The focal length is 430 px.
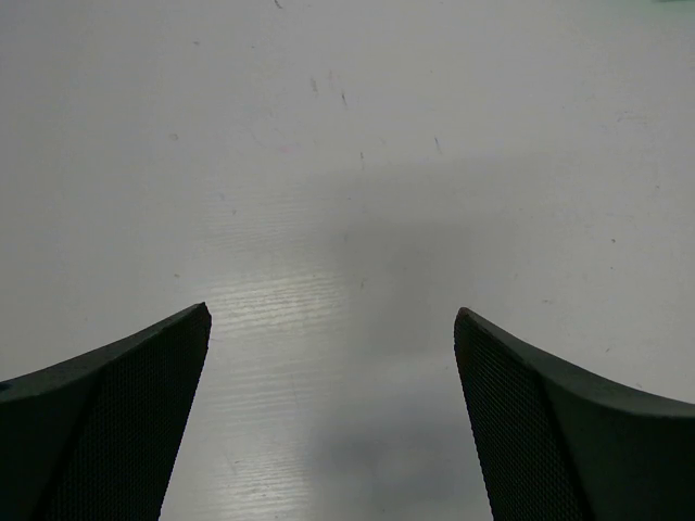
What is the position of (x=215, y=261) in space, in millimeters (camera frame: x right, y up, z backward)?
(-100, 2, -326)

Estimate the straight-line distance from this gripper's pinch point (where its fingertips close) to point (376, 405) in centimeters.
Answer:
18.2

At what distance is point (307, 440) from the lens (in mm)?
301

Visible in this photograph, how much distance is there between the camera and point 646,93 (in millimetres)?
367

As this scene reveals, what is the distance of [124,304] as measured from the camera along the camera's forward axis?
0.317 m

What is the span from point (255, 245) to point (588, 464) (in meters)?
0.288

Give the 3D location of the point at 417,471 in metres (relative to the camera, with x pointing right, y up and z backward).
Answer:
(0.051, -0.148, -0.299)

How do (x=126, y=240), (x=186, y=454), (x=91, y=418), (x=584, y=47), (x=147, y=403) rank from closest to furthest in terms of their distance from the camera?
(x=91, y=418), (x=147, y=403), (x=186, y=454), (x=126, y=240), (x=584, y=47)

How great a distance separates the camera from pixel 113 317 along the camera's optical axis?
31.5cm

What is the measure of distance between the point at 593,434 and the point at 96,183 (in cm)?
37.1

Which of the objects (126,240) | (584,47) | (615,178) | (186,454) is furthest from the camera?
(584,47)

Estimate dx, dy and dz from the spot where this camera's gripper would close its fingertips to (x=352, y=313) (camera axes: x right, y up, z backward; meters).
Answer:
(0.011, -0.020, -0.172)

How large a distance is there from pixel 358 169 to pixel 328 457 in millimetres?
219

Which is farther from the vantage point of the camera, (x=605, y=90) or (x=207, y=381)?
(x=605, y=90)

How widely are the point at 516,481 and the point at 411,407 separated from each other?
8.75 inches

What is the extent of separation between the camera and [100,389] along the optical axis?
8.6cm

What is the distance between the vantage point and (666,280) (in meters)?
0.333

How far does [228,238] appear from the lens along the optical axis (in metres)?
0.330

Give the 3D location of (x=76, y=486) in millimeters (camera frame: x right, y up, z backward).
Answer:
(-50, -42, -78)

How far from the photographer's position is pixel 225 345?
1.028 feet

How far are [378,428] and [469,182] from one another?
204 millimetres

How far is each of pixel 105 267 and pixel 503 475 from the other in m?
0.317

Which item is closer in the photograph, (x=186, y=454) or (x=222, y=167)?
(x=186, y=454)

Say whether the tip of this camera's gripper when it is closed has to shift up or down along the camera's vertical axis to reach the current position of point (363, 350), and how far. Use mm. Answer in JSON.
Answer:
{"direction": "down", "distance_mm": 47}

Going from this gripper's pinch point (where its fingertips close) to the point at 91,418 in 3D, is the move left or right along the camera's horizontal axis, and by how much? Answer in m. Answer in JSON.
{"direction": "left", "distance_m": 0.044}

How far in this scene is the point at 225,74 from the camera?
359mm
